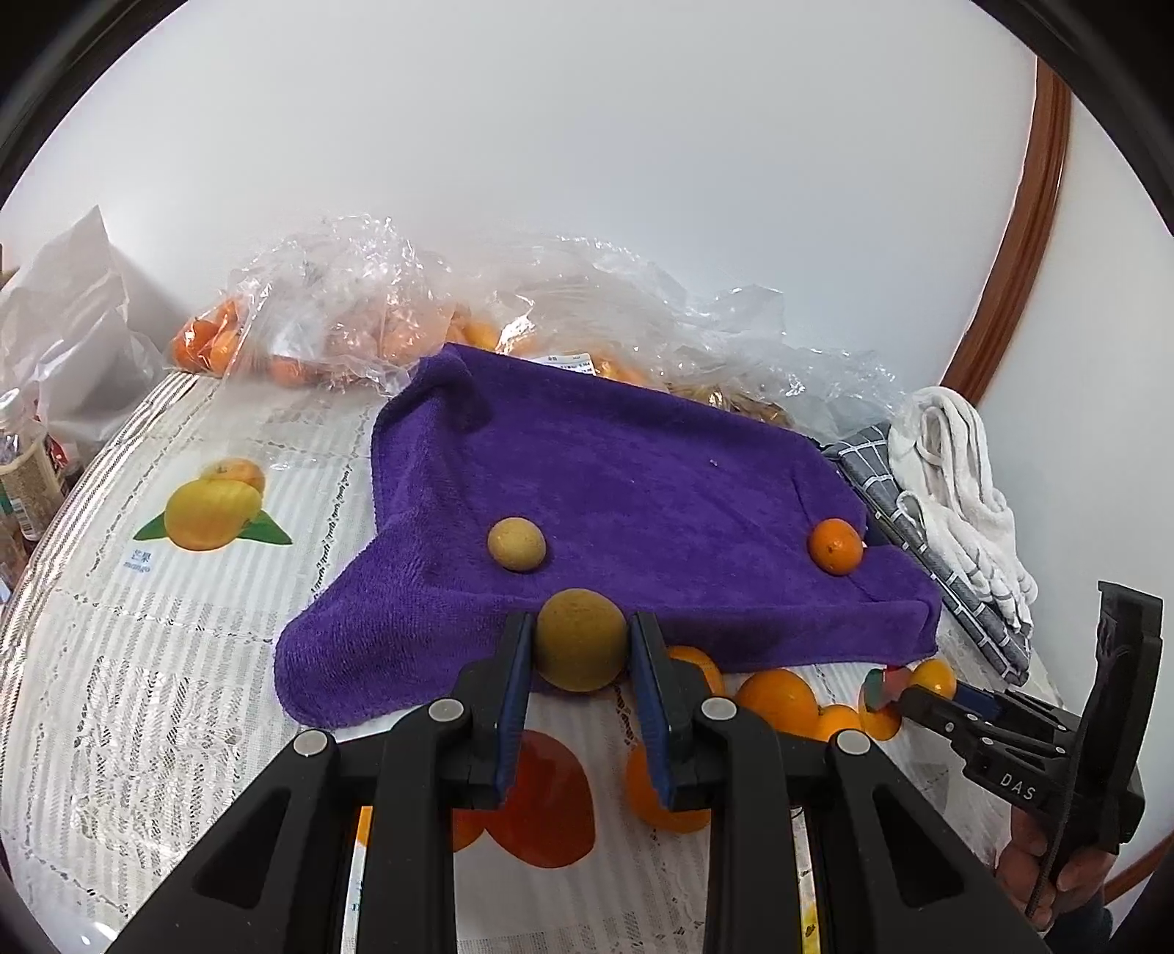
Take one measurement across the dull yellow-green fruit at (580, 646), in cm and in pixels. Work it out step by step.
Physical size ≈ 2.8 cm
Opposite edges: (580, 588), (580, 691)
Size in pixels = 691 − 588 = 103 px
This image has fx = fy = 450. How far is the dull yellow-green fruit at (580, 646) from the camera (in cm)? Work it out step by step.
Distance from the camera = focal length × physical size ÷ size in pixels = 450 × 2.8 ÷ 103 = 12.2 cm
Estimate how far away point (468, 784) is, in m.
0.064
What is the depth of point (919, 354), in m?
0.501
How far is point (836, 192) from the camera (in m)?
0.342
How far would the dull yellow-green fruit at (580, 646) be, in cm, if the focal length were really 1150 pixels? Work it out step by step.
Distance from the camera = focal length × physical size ÷ size in pixels = 1150 × 2.8 ÷ 103 = 31.3 cm
